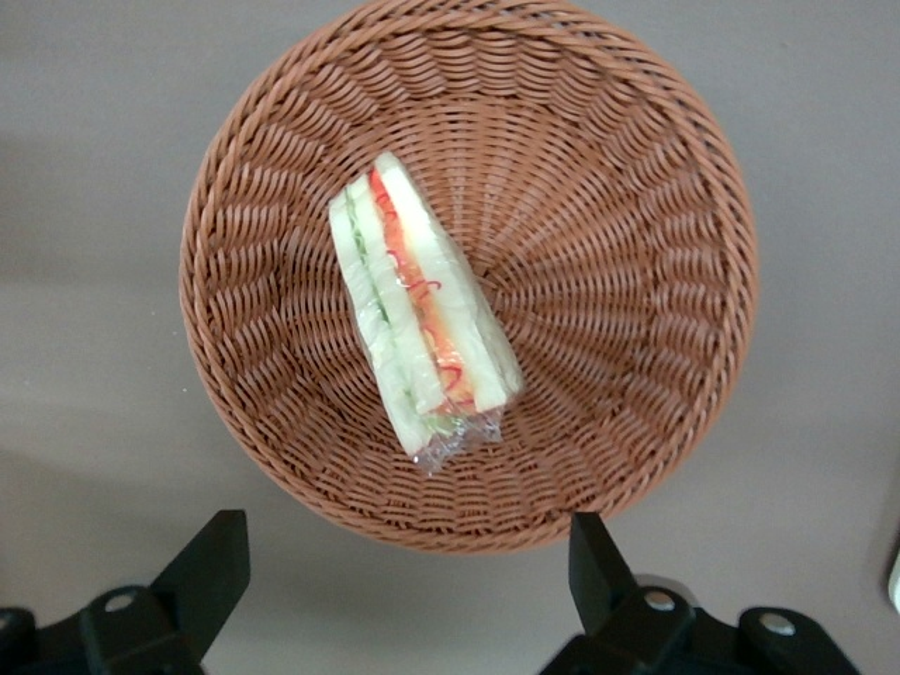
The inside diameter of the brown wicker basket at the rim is 27.4 centimetres.
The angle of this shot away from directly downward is 17 degrees.
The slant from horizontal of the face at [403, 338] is 50 degrees.
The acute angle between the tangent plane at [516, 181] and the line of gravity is 84 degrees.
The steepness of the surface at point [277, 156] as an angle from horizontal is 63 degrees.
